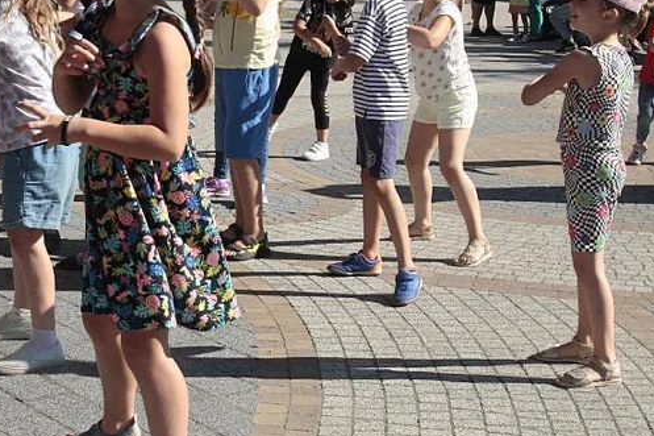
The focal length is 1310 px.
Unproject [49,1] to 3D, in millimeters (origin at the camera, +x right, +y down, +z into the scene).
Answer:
(-1227, -953, 5687)

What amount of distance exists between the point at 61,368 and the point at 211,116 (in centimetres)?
695

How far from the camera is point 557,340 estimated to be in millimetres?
6058

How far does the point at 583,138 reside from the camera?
5.46m

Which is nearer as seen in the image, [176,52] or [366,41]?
[176,52]

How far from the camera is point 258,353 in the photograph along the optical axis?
5.71 m

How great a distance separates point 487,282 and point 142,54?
12.1ft

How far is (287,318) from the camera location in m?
6.23

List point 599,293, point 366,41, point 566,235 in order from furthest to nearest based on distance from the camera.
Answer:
point 566,235, point 366,41, point 599,293

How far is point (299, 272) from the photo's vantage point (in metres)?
7.07

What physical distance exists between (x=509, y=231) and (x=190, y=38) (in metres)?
4.73

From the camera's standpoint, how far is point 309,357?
567cm

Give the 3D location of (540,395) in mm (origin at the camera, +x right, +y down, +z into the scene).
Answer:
(846, 705, 5359)

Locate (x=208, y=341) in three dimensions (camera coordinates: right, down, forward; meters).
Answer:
(-0.53, 0.55, 5.87)

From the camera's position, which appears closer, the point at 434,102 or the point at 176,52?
the point at 176,52

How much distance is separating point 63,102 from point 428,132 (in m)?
3.68

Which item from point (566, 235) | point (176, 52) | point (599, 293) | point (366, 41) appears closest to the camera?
point (176, 52)

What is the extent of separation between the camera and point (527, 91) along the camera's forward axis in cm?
534

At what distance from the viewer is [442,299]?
664cm

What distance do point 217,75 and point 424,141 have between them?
1.22 meters

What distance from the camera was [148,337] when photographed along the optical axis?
3856 mm

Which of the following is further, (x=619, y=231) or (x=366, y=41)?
(x=619, y=231)

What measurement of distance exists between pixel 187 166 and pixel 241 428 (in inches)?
52.5
